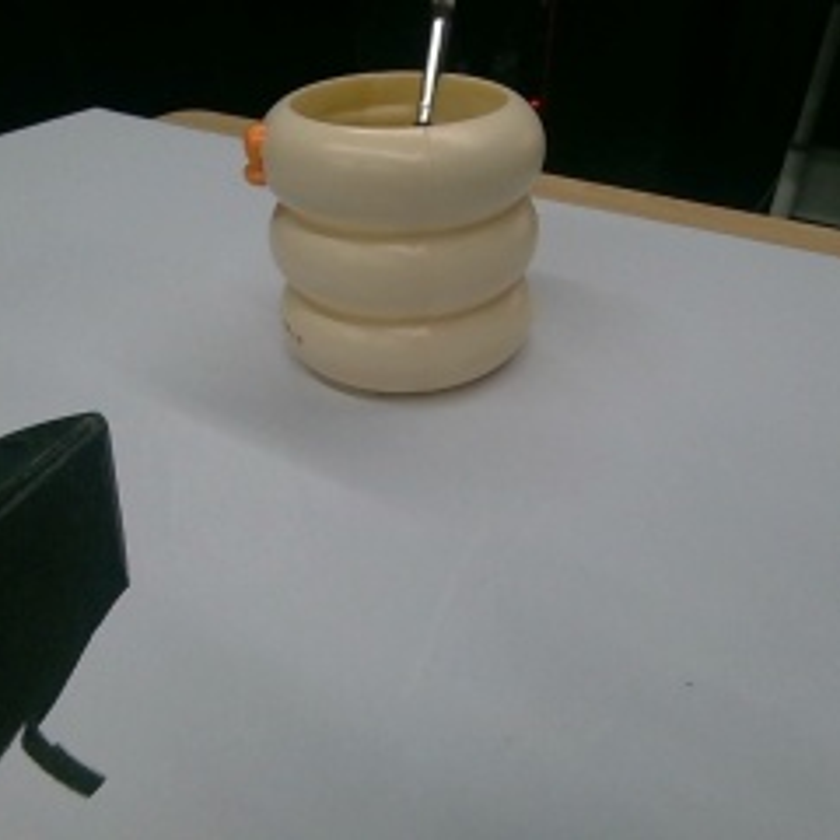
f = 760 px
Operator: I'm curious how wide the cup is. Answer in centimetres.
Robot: 9.6
